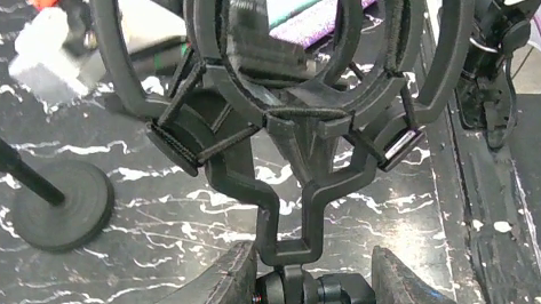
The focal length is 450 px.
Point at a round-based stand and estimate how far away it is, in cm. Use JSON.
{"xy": [62, 228], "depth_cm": 48.4}
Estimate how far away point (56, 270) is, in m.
0.482
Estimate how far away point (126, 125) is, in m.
0.554
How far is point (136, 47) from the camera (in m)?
0.230
